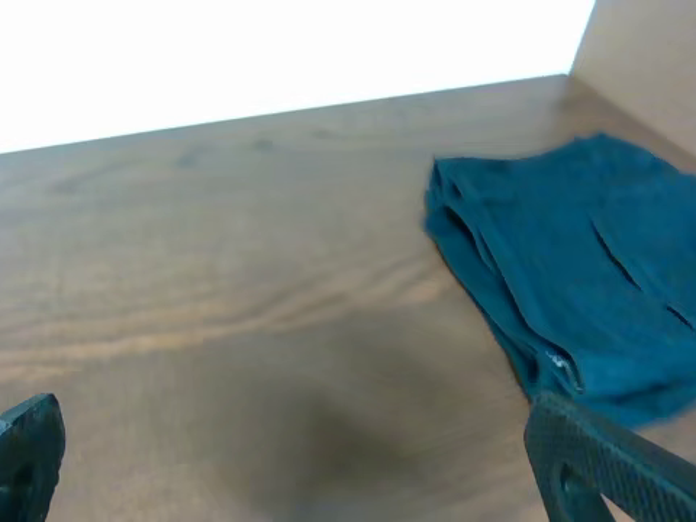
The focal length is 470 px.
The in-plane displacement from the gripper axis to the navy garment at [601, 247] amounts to 0.249 m right and 0.077 m down.
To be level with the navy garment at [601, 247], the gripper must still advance 0.279 m.
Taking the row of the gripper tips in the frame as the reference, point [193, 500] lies below it.
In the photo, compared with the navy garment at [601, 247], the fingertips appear lower.
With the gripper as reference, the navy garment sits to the right.
